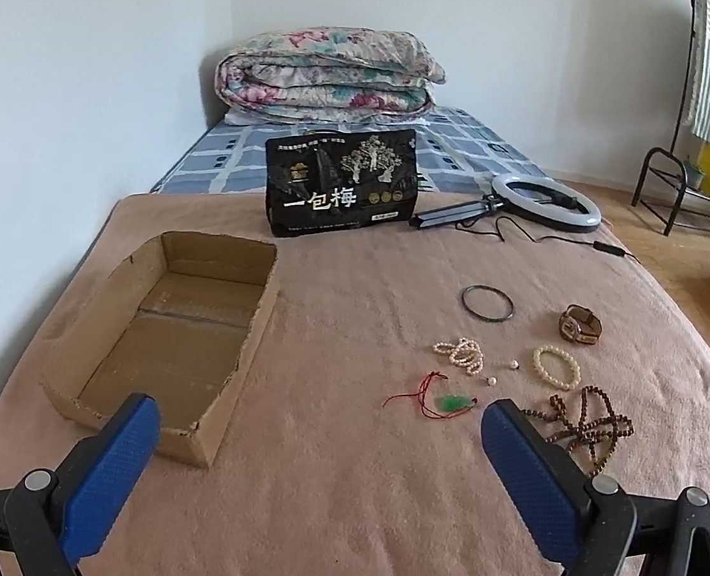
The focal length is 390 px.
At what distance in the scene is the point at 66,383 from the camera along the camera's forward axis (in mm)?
283

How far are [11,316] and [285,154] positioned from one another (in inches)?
17.25

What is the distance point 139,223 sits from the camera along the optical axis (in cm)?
58.7

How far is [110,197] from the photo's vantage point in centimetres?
58.1

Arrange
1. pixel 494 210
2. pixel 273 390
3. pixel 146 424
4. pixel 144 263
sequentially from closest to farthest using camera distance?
pixel 146 424, pixel 273 390, pixel 144 263, pixel 494 210

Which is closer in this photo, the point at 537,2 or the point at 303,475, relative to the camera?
the point at 303,475

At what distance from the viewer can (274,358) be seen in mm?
388

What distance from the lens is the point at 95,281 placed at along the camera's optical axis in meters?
0.46

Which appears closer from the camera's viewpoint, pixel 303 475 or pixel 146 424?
pixel 146 424

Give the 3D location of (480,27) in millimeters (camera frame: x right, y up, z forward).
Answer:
(601, 1174, 1419)

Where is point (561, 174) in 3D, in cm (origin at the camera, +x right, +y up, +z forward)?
(116.2, 62.1, 188.7)

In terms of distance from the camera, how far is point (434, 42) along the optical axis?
4.800 feet

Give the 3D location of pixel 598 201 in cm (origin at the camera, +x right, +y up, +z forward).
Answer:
(136.3, 47.4, 182.3)

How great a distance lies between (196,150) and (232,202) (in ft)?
1.51

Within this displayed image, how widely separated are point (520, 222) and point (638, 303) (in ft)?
0.92

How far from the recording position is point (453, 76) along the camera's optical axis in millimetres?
1562

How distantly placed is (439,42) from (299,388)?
5.507 feet

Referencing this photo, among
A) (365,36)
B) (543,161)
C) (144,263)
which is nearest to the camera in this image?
(144,263)

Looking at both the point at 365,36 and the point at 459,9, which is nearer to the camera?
the point at 365,36

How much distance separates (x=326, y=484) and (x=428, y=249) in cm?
39.7

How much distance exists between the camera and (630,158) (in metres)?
1.82

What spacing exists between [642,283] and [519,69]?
1457mm

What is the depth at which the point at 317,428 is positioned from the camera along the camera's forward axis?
32.5cm
